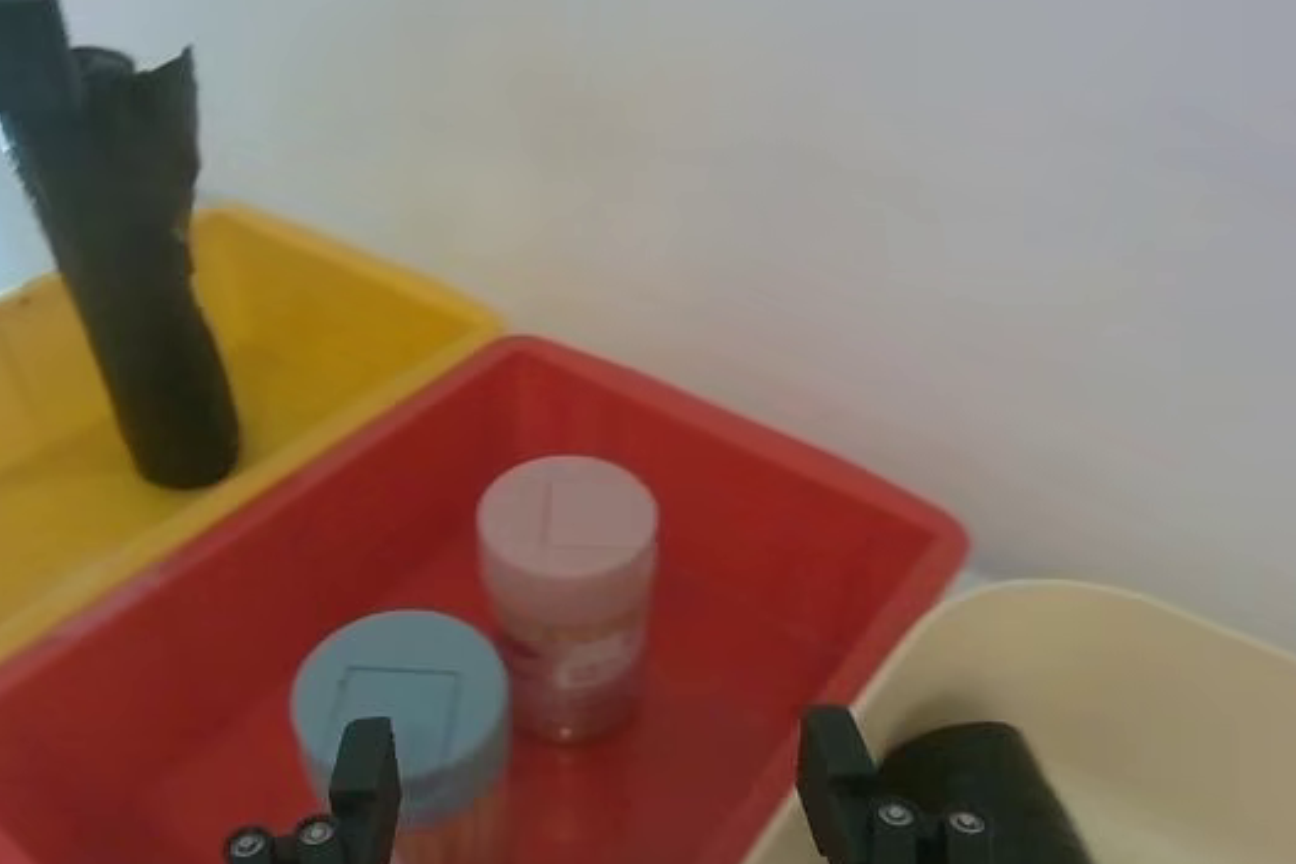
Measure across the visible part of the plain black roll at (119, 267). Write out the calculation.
Real span ≈ 16.0 cm
Opposite edges: (92, 50), (145, 477)
Apparent span = √((145 - 92)² + (477 - 50)²) = 430 px
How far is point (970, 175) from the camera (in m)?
0.32
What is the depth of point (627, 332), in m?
0.44
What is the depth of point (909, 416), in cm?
37.6
